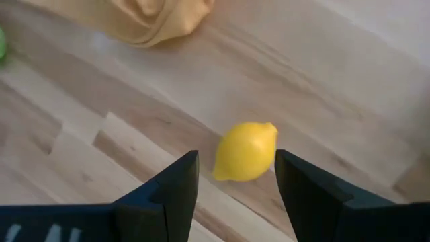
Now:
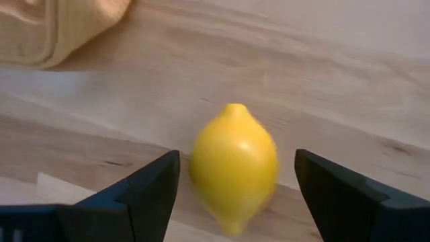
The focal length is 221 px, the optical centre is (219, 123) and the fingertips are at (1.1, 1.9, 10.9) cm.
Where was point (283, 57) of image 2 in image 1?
[289, 85]
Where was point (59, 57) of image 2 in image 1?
[150, 44]
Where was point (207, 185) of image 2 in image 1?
[223, 157]
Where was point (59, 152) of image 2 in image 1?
[127, 102]
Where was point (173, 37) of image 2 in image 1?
[221, 50]
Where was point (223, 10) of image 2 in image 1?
[259, 42]
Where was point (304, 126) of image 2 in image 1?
[289, 133]
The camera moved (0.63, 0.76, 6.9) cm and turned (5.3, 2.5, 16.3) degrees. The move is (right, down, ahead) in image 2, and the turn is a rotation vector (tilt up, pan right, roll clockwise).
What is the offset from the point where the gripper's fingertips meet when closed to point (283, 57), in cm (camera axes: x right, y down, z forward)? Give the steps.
Same point in image 1: (289, 85)
Lens distortion: small
Corrected for the turn = (289, 85) rotated by (-5.3, -2.5, -16.3) degrees = (267, 90)
Parallax in y = 90 − 57 = 33 px
Pixels from centre = 90 − 123 = -33 px
Depth = (focal length × move down − pixels from centre × move ahead) / parallax = (221 × 0.76 − (-33) × 6.9) / 33 = (167.96 − (-227.7)) / 33 = 395.66 / 33 = 12.0 cm
Right of the camera = (x − centre x) × depth / focal length = (283 − 219) × 12.0 / 221 = 3.5 cm
Down from the camera = (y − centre y) × depth / focal length = (57 − 123) × 12.0 / 221 = -3.6 cm
Offset = (right, down, depth) − fingertips = (3.5, -3.6, 12.0) − (1.1, 1.9, 10.9) = (2.4, -5.5, 1.1) cm
Between the fingers? no
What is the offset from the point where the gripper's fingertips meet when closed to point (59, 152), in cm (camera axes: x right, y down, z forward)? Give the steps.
Same point in image 1: (127, 102)
Lens distortion: small
Corrected for the turn = (127, 102) rotated by (-5.3, -2.5, -16.3) degrees = (116, 151)
Parallax in x = 116 − 59 = 57 px
Pixels from centre = 116 − 219 = -103 px
Depth = (focal length × move right − pixels from centre × move ahead) / parallax = (221 × 0.63 − (-103) × 6.9) / 57 = (139.23 − (-710.7)) / 57 = 849.93 / 57 = 14.9 cm
Right of the camera ≈ -11.0 cm
Down from the camera ≈ 2.0 cm
Offset = (right, down, depth) − fingertips = (-11.0, 2.0, 14.9) − (1.1, 1.9, 10.9) = (-12.1, 0.1, 4.0) cm
Between the fingers? no
